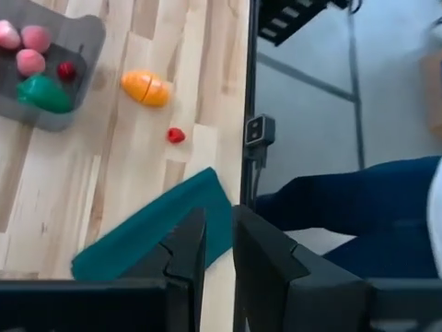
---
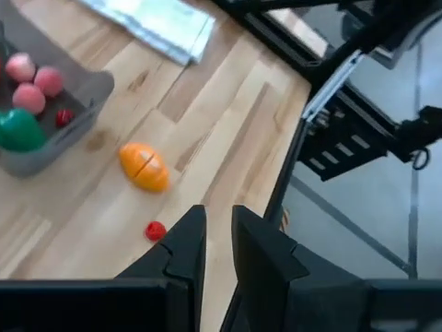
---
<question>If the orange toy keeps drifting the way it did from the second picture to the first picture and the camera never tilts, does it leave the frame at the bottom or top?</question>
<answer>Top.</answer>
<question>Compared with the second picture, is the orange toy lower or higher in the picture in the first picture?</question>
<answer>Higher.</answer>
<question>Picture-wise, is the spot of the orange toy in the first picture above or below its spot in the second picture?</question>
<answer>Above.</answer>
